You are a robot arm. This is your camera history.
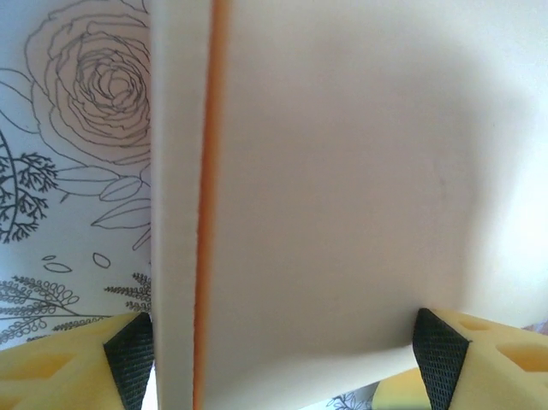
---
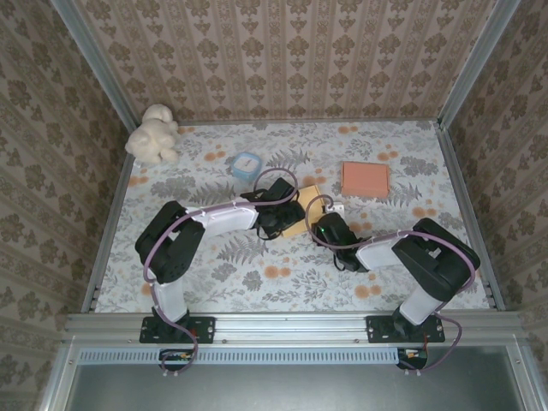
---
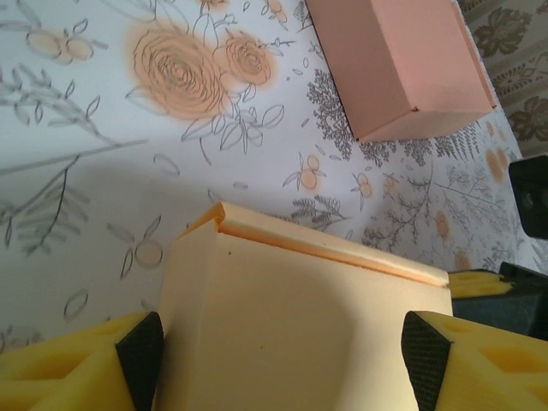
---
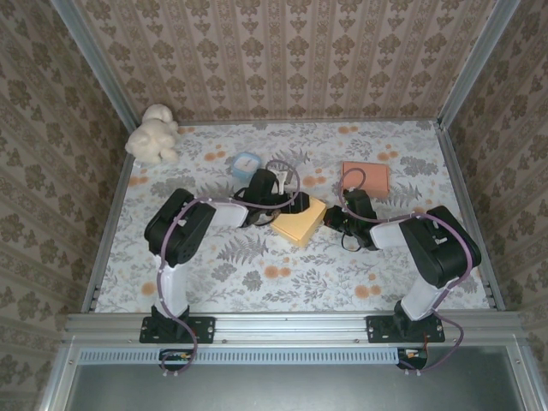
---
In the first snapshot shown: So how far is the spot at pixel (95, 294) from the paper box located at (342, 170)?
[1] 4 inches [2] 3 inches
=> 2
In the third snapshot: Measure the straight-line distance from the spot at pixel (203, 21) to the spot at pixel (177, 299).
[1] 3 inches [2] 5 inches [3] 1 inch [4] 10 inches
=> 2
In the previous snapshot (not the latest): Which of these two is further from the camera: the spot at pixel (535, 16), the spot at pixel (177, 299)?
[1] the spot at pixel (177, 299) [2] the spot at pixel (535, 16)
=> 2
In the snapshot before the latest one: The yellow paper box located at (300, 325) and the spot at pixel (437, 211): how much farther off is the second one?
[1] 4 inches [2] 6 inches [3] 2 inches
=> 2
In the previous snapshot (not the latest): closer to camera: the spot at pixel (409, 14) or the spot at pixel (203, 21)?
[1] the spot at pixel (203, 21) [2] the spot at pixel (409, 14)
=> 1
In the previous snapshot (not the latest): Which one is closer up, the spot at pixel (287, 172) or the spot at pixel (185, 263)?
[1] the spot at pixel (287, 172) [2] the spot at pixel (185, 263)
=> 2
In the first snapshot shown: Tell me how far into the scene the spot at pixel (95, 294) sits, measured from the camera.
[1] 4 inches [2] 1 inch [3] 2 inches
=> 1
